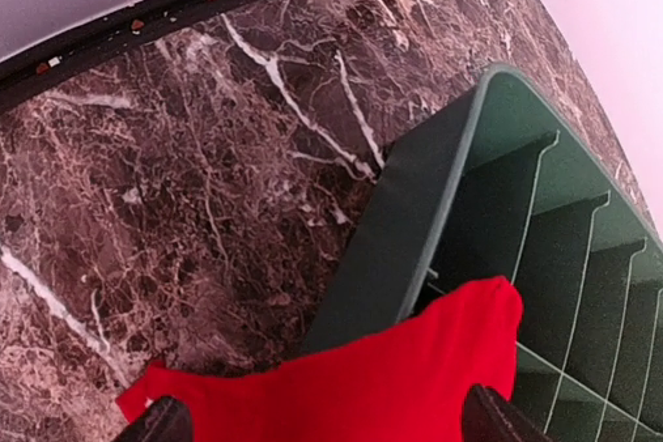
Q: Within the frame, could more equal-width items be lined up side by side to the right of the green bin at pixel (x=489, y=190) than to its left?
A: no
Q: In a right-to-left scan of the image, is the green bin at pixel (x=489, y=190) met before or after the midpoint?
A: before
